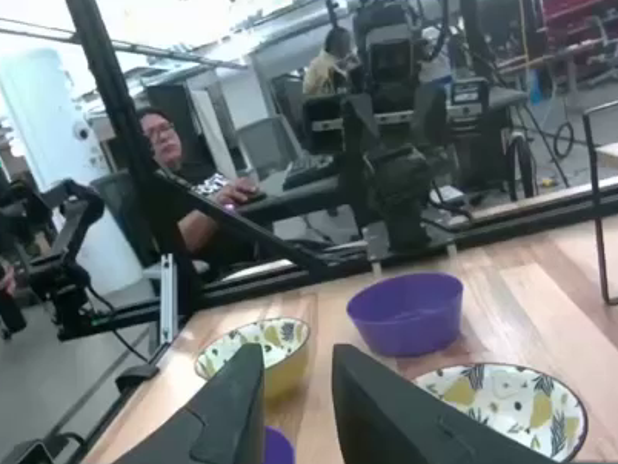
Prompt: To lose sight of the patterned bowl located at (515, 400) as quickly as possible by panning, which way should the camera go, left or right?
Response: left

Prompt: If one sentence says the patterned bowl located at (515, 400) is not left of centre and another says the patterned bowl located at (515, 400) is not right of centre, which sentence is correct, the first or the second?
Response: the first

